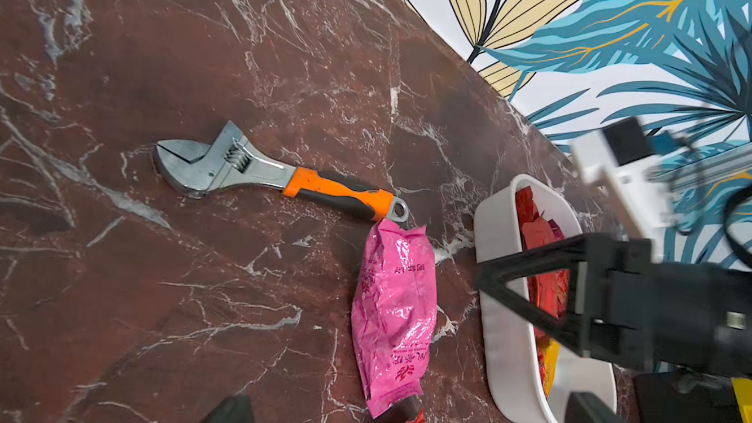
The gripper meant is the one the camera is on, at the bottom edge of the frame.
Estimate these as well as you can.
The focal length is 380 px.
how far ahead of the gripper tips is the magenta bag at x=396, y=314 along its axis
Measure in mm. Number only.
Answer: 150
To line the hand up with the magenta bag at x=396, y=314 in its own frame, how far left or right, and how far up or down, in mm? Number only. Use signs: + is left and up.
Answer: (9, -113)
